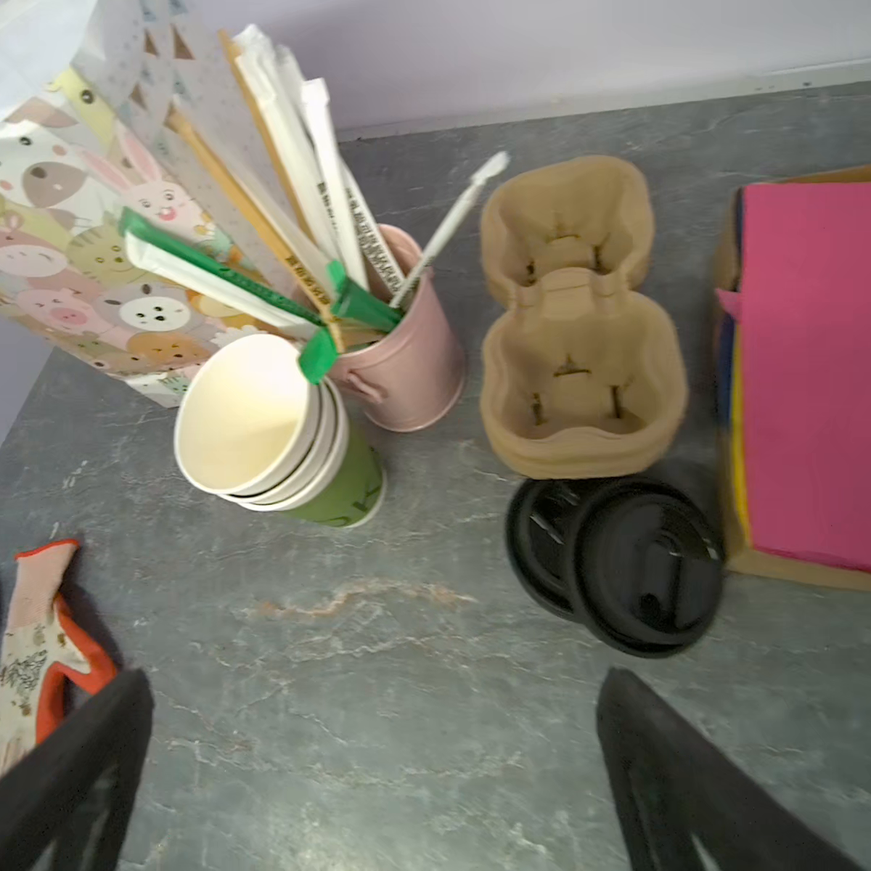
Find the distance between the brown pulp cup carrier at <585, 391> and the camera. [cm] Reply in plain English. Answer: Somewhere near 31.6 centimetres.
gripper to the glove at <53, 655>: go left or go right? Reply in plain English. Answer: left
Lateral offset direction of the brown pulp cup carrier at <585, 391> relative to the TCP: left or right? Reply in plain English. Answer: Hmm, right.
How far must the end effector move forward until its tips are level with the glove at <53, 655>? [cm] Reply in plain English. Answer: 22.2 centimetres in the pointing direction.
